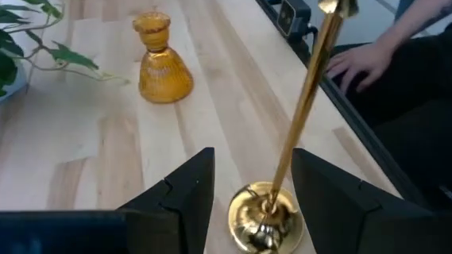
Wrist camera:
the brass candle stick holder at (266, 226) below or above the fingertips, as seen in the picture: Below.
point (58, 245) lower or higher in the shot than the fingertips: Lower.
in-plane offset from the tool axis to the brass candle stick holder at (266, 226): 2.0 cm to the right, 11.1 cm down.
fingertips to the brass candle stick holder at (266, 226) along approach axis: 7.8 cm.
